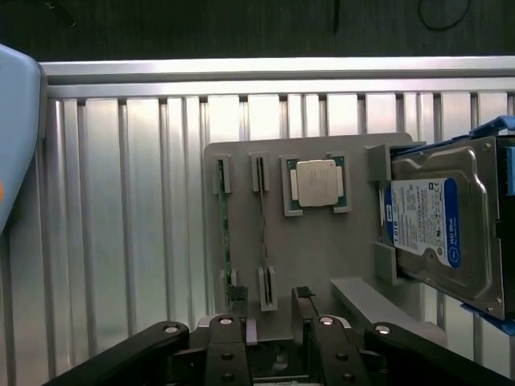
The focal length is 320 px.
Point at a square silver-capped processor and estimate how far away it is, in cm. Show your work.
Location: (317, 177)
Edges: (315, 160), (319, 205)
Size in the image = sqrt((319 - 315)^2 + (205 - 160)^2) = 45 px
Physical size: about 4.3 cm
Distance from the camera = focal length * physical size / size in the image = 320 * 4.3 / 45 = 30.6 cm
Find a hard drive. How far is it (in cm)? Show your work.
Location: (447, 212)
Edges: (447, 141), (447, 293)
Size in the image = 293 - 141 = 152 px
Physical size: about 10.2 cm
Distance from the camera = focal length * physical size / size in the image = 320 * 10.2 / 152 = 21.5 cm
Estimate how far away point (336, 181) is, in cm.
30.0
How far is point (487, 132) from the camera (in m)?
0.177
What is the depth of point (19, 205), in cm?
30.5
